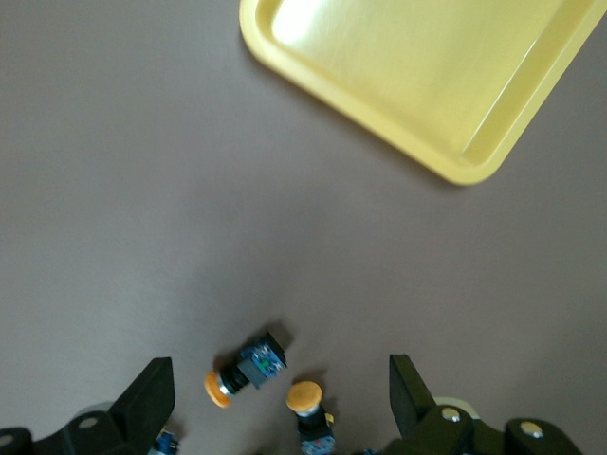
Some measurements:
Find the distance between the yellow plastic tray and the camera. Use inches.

13.4 in

